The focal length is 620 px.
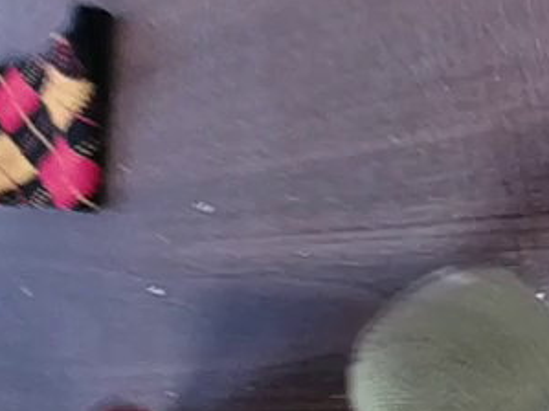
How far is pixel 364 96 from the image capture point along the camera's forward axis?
196mm

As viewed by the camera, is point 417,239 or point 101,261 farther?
point 101,261

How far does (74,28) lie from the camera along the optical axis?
0.262 metres

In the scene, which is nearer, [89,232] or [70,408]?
[89,232]

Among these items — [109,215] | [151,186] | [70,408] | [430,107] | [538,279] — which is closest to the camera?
[538,279]

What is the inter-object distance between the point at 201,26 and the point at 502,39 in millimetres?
126

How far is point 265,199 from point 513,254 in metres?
0.092

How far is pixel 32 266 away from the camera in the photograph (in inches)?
13.25

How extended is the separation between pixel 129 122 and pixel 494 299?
0.177m

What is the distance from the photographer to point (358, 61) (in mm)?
197

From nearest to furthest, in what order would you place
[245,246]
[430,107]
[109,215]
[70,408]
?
[430,107]
[245,246]
[109,215]
[70,408]

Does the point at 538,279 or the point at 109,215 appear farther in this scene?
the point at 109,215

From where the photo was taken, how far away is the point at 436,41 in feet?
0.590

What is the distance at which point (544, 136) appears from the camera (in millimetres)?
160

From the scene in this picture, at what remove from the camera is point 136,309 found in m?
0.274

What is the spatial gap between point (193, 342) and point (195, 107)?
9.4 centimetres

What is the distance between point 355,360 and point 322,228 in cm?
4.6

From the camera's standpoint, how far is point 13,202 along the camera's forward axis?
33.7cm

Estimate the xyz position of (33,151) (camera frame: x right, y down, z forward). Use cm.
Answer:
(-12.6, -2.6, 30.9)

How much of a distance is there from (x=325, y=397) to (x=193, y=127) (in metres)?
0.115

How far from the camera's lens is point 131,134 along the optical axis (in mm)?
273

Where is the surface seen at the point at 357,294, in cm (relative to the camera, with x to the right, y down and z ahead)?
(2.7, 2.9, 20.0)

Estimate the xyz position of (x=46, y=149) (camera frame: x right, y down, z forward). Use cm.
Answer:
(-11.5, -2.6, 30.0)
